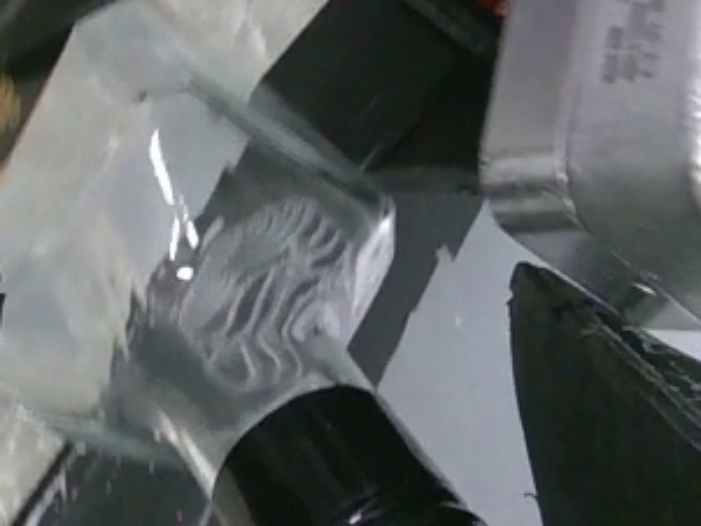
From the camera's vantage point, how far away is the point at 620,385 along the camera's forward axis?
0.102 meters

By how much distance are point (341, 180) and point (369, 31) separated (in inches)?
2.24

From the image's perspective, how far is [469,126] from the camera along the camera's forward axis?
19.8 centimetres

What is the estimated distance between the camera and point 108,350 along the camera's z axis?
0.157 m

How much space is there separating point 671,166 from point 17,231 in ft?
0.376

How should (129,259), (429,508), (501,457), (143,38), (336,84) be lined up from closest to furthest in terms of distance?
(429,508) < (129,259) < (143,38) < (336,84) < (501,457)

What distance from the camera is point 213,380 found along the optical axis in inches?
6.15

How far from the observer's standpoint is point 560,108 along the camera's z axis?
0.093 meters

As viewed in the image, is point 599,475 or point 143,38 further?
point 143,38

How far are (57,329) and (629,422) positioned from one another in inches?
3.70

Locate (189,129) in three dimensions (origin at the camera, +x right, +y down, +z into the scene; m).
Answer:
(-0.026, -0.022, 0.159)

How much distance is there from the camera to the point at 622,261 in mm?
101

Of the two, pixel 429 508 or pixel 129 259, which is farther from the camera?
pixel 129 259

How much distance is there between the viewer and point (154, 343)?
158 mm

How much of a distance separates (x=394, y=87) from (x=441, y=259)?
0.303 meters

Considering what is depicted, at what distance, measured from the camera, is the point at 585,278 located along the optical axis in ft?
0.354

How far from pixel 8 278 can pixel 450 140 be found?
0.089 meters

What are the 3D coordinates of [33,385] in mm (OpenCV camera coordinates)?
(-52, 20, 165)

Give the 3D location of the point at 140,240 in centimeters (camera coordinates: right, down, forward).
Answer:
(-3.3, -0.4, 15.6)

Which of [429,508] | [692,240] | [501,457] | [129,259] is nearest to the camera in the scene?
[692,240]

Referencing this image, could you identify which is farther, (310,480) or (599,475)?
(310,480)

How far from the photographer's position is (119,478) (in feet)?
1.247

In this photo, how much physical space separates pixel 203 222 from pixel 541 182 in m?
0.079
